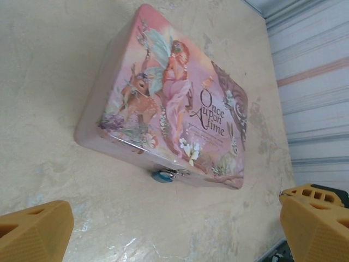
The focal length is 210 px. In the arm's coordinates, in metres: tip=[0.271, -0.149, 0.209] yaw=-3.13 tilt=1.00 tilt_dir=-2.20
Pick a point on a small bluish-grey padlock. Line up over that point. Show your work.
Small bluish-grey padlock: pixel (162, 176)
Spot straight below the gripper: (54, 197)
Offset right in the picture ≈ 0.118 m
Offset up in the picture ≈ 0.028 m
Picture right, in the arm's axes = (cos(yaw), sin(yaw)) = (cos(-3.13), sin(-3.13)) = (-1.000, -0.012)
Picture up, in the arm's axes = (-sin(yaw), cos(yaw)) = (0.012, -1.000)
Move = offset right × picture right + offset up × picture up = 0.118 × (-1.000, -0.012) + 0.028 × (0.012, -1.000) = (-0.118, -0.029) m
Goal = tip + move = (0.271, -0.149) + (-0.118, -0.029) = (0.153, -0.178) m
Length of the move = √((-0.118)² + (-0.029)²) = 0.122 m
Already lined up (within 0.02 m)? 0.122 ≥ 0.02, so no
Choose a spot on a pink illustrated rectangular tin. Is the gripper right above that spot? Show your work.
Pink illustrated rectangular tin: pixel (174, 109)
Spot straight below the gripper: (54, 197)
Offset right in the picture ≈ 0.097 m
Offset up in the picture ≈ 0.104 m
Picture right, in the arm's axes = (cos(yaw), sin(yaw)) = (cos(-3.13), sin(-3.13)) = (-1.000, -0.012)
Picture up, in the arm's axes = (-sin(yaw), cos(yaw)) = (0.012, -1.000)
Move = offset right × picture right + offset up × picture up = 0.097 × (-1.000, -0.012) + 0.104 × (0.012, -1.000) = (-0.096, -0.105) m
Goal = tip + move = (0.271, -0.149) + (-0.096, -0.105) = (0.175, -0.254) m
Length of the move = √((-0.096)² + (-0.105)²) = 0.142 m
Lined up (within 0.02 m)? 0.142 ≥ 0.02, so no
